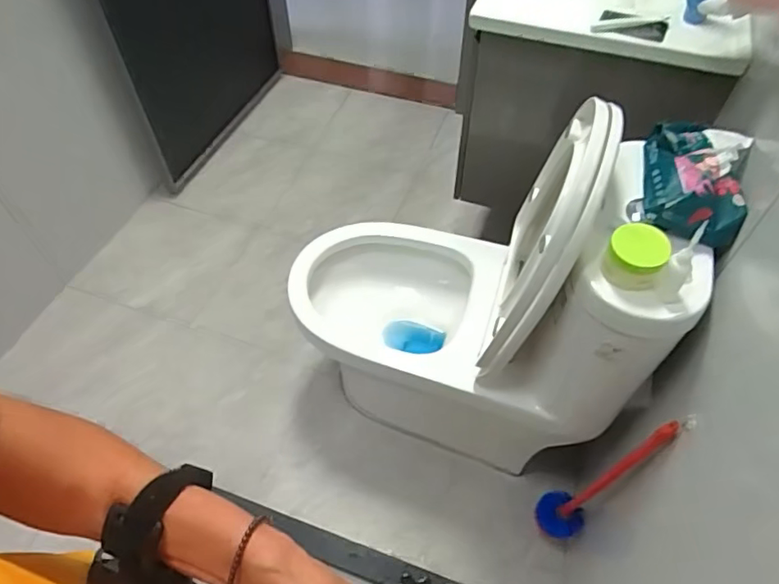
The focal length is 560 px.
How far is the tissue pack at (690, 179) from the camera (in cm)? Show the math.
Endpoints: (716, 129), (716, 253)
Real size ≈ 17.9 cm
Size in the image = 253 - 129 = 124 px
Depth = focal length · real size / size in the image = 560 · 17.9 / 124 = 80.8 cm
